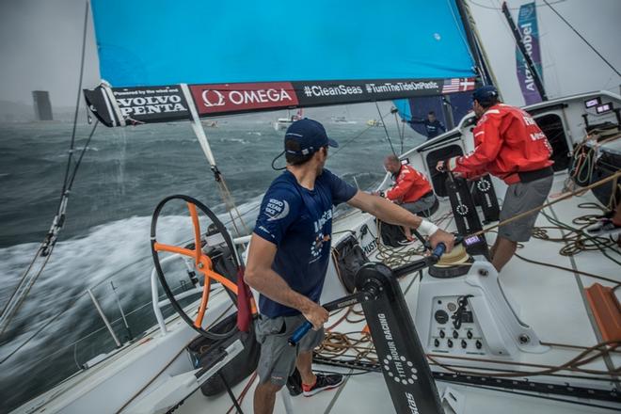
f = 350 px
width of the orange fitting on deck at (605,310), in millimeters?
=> 174 mm wide.
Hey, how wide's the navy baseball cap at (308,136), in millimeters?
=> 165 mm or so.
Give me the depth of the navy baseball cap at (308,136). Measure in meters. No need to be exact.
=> I'd say 1.64 m.
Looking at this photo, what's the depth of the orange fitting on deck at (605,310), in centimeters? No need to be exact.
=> Its depth is about 213 cm.
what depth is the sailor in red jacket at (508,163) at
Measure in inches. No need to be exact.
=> It's about 105 in away.
